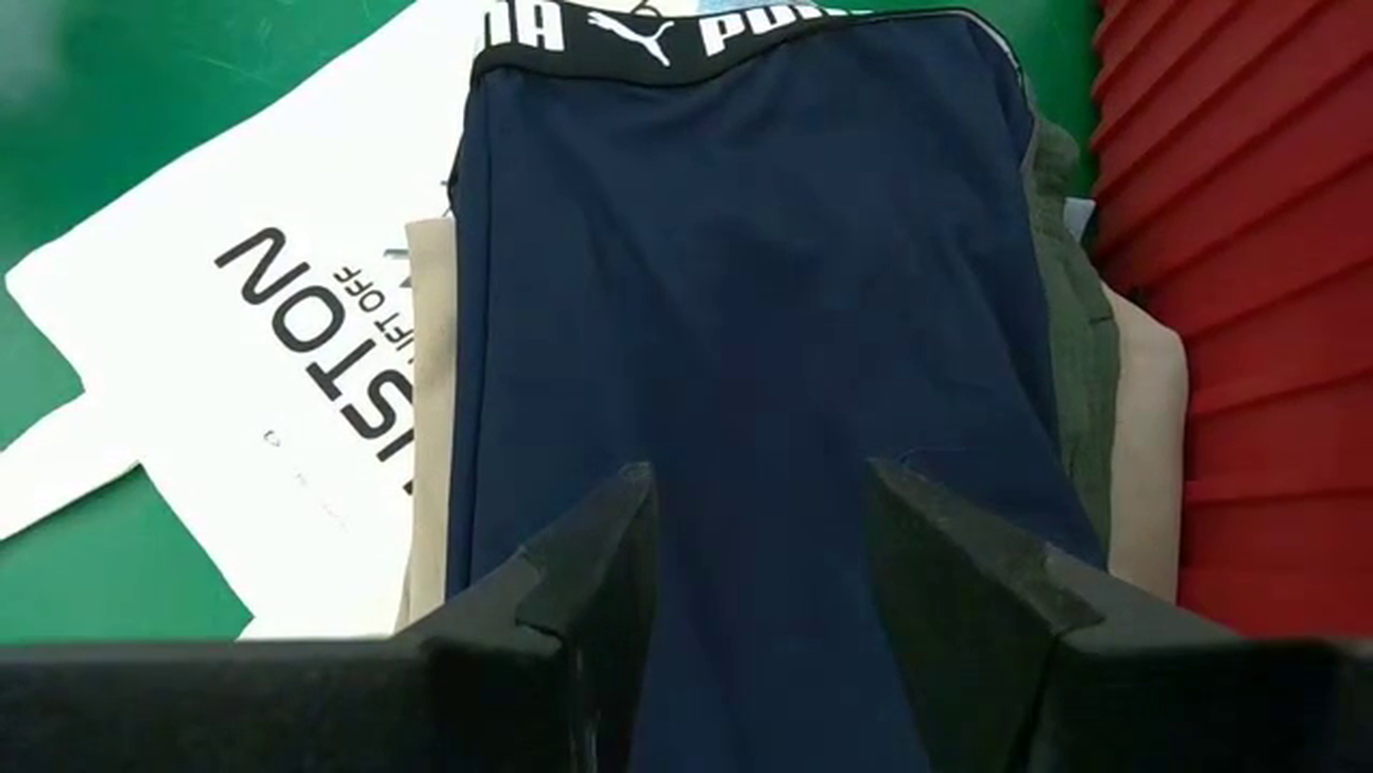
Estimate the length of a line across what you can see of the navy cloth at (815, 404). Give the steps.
Physical size ≈ 18.1 cm
Endpoints: (456, 452), (1050, 373)
Size in the image = √((1050 - 456)² + (452 - 373)²) = 599 px
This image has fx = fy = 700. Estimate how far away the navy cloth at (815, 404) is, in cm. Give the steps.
Distance = focal length × physical size / size in the image = 700 × 18.1 / 599 = 21.2 cm
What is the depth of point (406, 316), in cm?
31.8
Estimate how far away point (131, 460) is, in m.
0.290
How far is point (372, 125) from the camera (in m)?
0.338
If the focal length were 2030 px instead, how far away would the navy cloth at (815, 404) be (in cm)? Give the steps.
Distance = focal length × physical size / size in the image = 2030 × 18.1 / 599 = 61.3 cm
